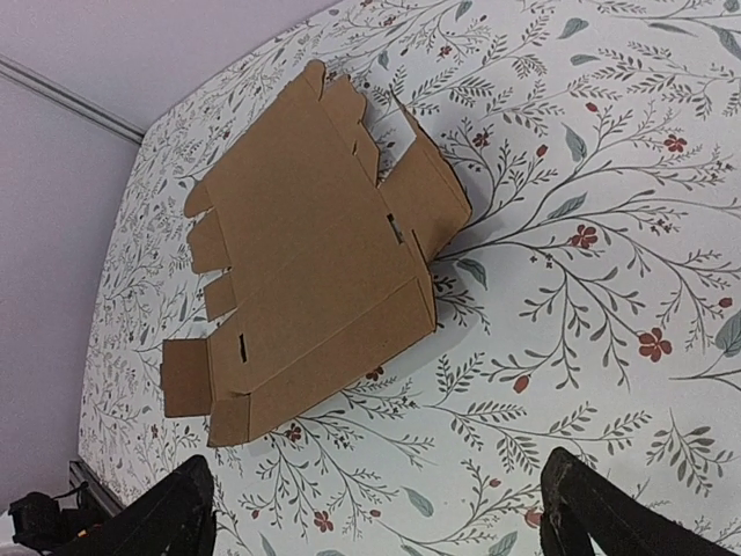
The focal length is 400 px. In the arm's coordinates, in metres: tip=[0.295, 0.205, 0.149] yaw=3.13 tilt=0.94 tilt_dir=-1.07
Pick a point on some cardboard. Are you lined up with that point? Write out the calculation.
Cardboard: pixel (325, 249)
Spot straight below the gripper: (515, 436)
Gap right in the picture ≈ -0.136 m
Gap up in the picture ≈ 0.148 m
Picture right, in the arm's axes = (cos(yaw), sin(yaw)) = (cos(3.13), sin(3.13)) = (-1.000, 0.012)
Picture up, in the arm's axes = (-sin(yaw), cos(yaw)) = (-0.012, -1.000)
Move = gap right × picture right + gap up × picture up = -0.136 × (-1.000, 0.012) + 0.148 × (-0.012, -1.000) = (0.134, -0.150) m
New position = tip + move = (0.295, 0.205) + (0.134, -0.150) = (0.429, 0.055) m
Length of the move = √(0.134² + (-0.150)²) = 0.201 m
Lined up (within 0.02 m)? 0.201 ≥ 0.02, so no
